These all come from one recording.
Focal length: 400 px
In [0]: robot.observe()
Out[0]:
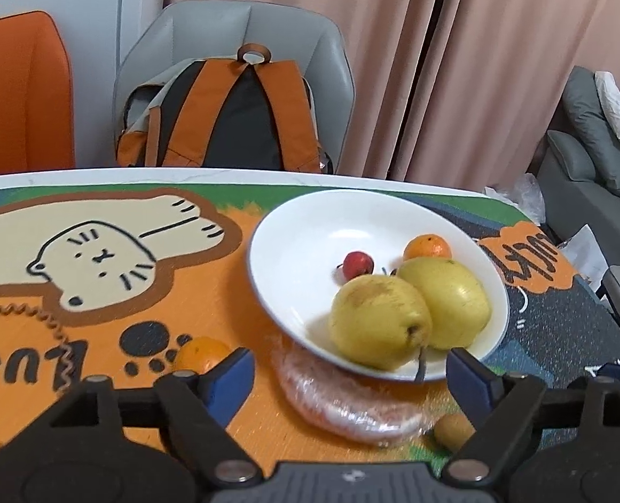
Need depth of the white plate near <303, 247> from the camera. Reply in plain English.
Roughly 338mm from the viewpoint.
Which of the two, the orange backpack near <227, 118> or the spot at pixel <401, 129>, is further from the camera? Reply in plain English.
The spot at pixel <401, 129>, by depth.
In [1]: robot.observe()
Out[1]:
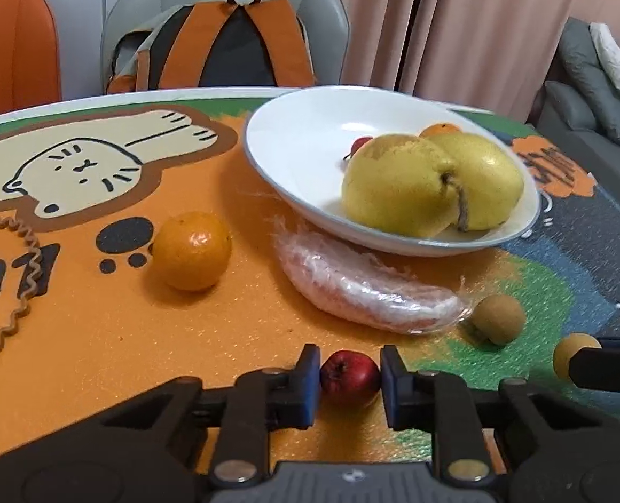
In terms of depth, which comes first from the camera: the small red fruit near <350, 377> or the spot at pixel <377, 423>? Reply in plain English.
Should be the small red fruit near <350, 377>.
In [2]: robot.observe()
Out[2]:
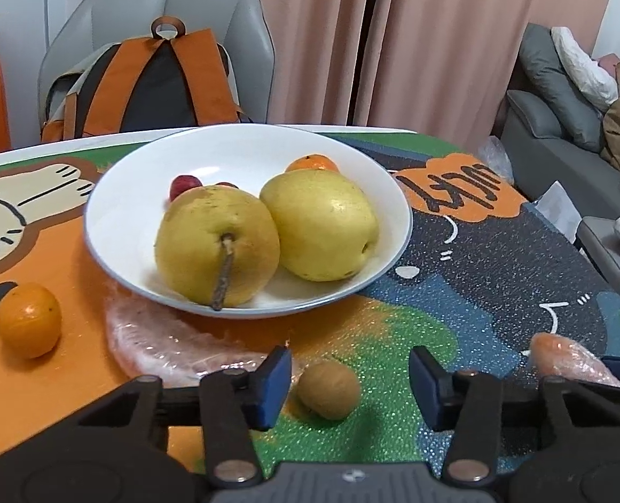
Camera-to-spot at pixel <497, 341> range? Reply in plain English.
Maybe 221mm.
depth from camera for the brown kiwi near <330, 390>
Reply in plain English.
Its depth is about 166mm.
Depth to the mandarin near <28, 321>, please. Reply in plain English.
Its depth is about 163mm.
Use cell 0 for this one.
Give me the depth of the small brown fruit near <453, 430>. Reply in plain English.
It's about 218mm away.
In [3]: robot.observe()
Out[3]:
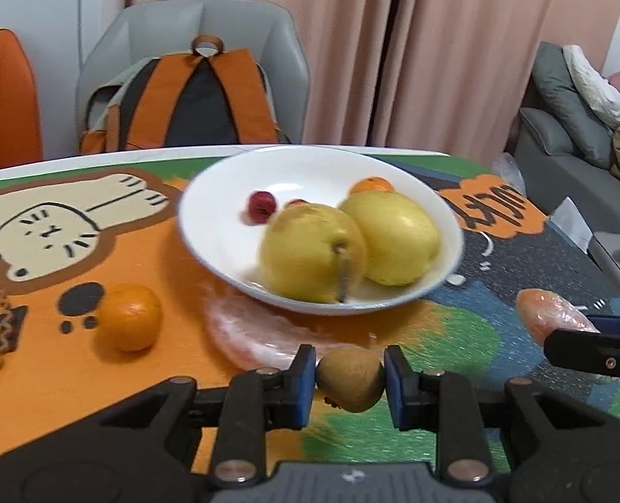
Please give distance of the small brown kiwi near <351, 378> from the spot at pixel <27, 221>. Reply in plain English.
About 344mm, straight-line.
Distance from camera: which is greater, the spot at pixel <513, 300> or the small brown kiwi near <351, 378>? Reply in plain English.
The spot at pixel <513, 300> sits farther back.
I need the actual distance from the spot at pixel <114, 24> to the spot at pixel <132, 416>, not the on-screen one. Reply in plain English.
Around 856mm.
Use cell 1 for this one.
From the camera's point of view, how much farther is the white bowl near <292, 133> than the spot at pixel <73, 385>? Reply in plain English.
By about 137mm.
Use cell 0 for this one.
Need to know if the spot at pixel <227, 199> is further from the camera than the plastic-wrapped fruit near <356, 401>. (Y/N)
Y
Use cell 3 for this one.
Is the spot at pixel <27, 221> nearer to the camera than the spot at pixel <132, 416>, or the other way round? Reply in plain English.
Pretty sure it's the spot at pixel <132, 416>.
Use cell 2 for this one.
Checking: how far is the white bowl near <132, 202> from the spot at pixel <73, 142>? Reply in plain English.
205mm
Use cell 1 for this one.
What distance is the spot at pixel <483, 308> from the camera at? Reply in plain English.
I'd estimate 190mm.
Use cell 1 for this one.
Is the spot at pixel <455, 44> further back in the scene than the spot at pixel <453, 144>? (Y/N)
Y
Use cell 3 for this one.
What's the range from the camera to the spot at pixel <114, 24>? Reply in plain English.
About 658mm.
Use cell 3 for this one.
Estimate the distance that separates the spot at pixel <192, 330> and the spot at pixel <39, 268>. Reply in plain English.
roughly 148mm
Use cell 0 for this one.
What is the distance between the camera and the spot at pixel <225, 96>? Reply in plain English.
It's about 651mm away.
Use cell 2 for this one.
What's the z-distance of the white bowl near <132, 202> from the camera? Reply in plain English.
Maybe 253mm.
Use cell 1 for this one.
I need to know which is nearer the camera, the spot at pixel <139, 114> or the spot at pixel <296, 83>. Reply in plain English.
The spot at pixel <139, 114>, I think.
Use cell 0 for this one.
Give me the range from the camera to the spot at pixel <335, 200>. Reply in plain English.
I'd estimate 368mm.
